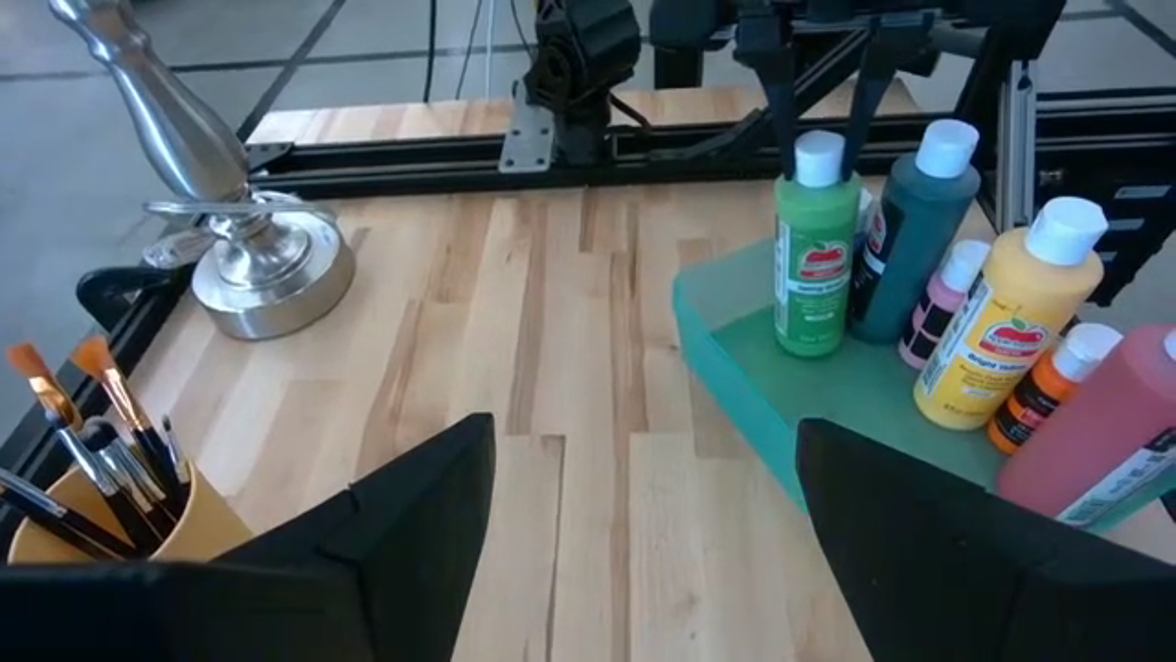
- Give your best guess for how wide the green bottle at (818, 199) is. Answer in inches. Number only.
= 1.7
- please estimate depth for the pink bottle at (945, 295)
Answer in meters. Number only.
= 0.370
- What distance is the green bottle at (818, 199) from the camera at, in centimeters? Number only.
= 34.0
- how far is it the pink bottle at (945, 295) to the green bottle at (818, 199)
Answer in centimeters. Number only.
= 11.0
